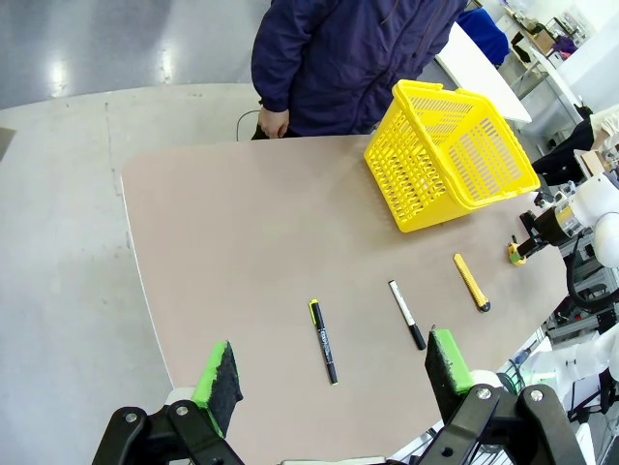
<question>What depth does the camera see the spot at pixel (170, 186) at?
(a) 251 mm
(b) 505 mm
(c) 1014 mm</question>
<answer>b</answer>
<question>Judging by depth only, is the spot at pixel (109, 153) nearer to the viewer than the spot at pixel (352, 256)?
(a) Yes
(b) No</question>
<answer>b</answer>
<question>Please tell me the depth of the spot at pixel (100, 119) as seen from the camera.
(a) 2786 mm
(b) 1386 mm</question>
<answer>b</answer>
<question>What's the distance from my viewpoint to the spot at pixel (413, 424)?
(a) 132 mm
(b) 66 mm
(c) 533 mm
(d) 266 mm</question>
<answer>c</answer>
<question>How much is the distance from the spot at pixel (109, 153) to the spot at pixel (34, 240)?
(a) 520 mm
(b) 743 mm
(c) 1062 mm
(d) 364 mm</question>
<answer>a</answer>
<question>what is distance of the spot at pixel (34, 240) to the camera
(a) 1740 mm
(b) 1076 mm</question>
<answer>b</answer>
